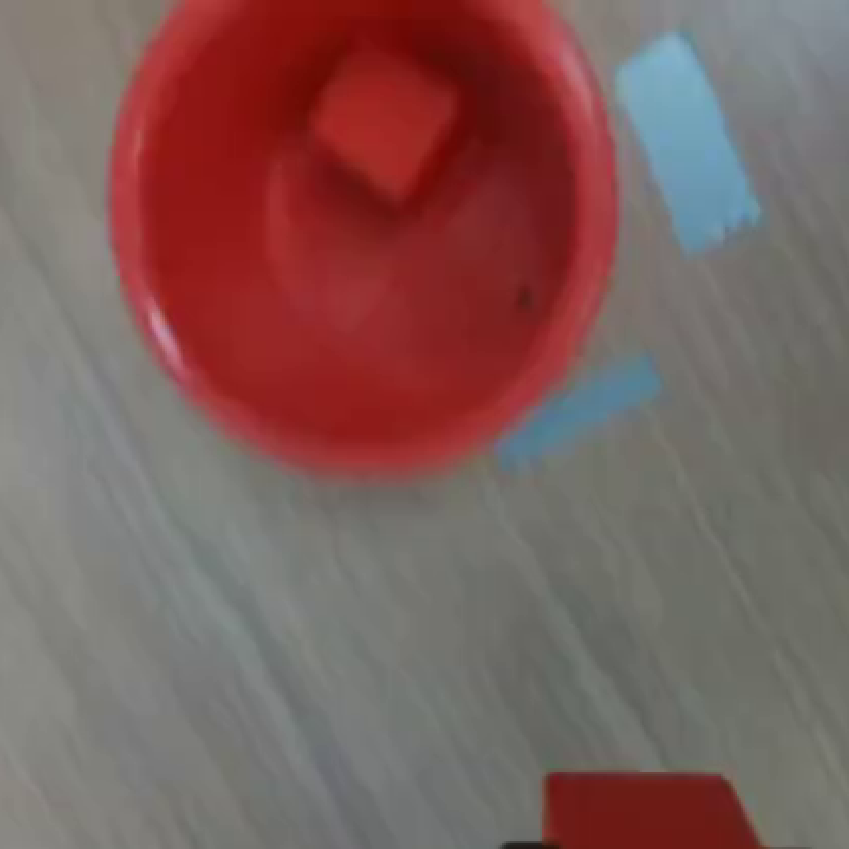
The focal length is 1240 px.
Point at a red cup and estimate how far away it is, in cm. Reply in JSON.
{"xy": [364, 214], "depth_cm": 29.6}
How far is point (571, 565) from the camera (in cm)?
30.7
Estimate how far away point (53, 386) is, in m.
0.329
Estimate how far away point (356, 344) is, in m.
0.300
